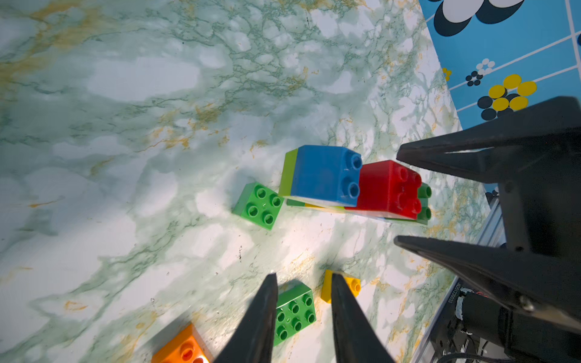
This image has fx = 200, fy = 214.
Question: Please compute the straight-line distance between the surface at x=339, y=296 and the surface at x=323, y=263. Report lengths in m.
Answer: 0.185

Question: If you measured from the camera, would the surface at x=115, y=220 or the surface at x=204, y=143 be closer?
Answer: surface at x=115, y=220

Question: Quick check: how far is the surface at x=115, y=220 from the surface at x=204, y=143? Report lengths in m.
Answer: 0.091

